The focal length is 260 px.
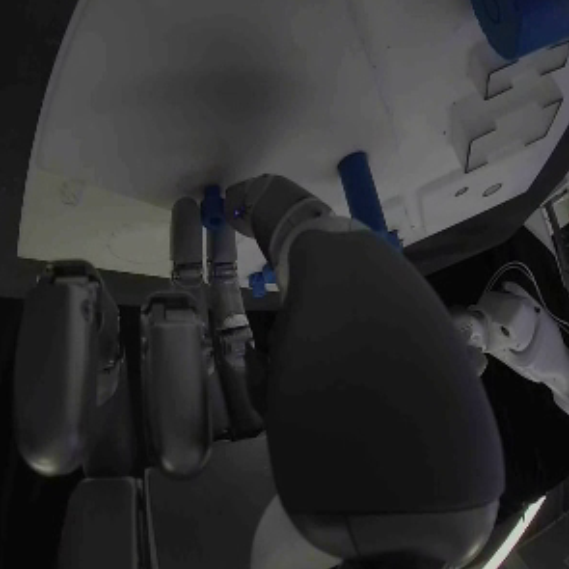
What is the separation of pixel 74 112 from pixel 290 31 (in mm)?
71

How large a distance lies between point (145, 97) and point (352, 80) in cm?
7.1

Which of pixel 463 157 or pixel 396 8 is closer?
pixel 396 8

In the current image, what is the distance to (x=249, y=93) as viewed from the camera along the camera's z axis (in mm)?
78

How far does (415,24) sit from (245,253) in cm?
19.3

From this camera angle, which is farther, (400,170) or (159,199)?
(400,170)

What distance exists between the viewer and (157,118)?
0.07 metres

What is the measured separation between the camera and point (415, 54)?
0.281 ft

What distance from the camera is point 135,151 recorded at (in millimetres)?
84

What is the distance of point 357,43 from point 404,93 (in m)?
0.05

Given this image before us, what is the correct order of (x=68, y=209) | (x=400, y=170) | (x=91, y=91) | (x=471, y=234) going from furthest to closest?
(x=471, y=234)
(x=400, y=170)
(x=68, y=209)
(x=91, y=91)

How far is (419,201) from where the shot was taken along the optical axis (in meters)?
0.21

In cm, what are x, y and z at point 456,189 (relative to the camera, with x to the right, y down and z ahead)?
(15.3, -6.7, 19.5)

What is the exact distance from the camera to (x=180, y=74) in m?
0.06

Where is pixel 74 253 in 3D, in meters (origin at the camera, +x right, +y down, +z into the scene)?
(-0.154, -0.018, 0.151)

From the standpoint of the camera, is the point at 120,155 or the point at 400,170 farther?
the point at 400,170

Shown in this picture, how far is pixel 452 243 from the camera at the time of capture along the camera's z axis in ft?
1.37

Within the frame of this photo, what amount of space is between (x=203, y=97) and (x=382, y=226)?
0.286 ft

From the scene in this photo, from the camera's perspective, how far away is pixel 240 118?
87 mm

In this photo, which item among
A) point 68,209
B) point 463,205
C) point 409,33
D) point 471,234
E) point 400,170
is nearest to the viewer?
point 409,33

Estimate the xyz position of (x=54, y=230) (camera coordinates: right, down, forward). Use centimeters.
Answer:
(-14.5, -2.7, 12.3)

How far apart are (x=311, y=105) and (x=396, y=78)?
0.05 metres

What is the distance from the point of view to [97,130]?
0.07m
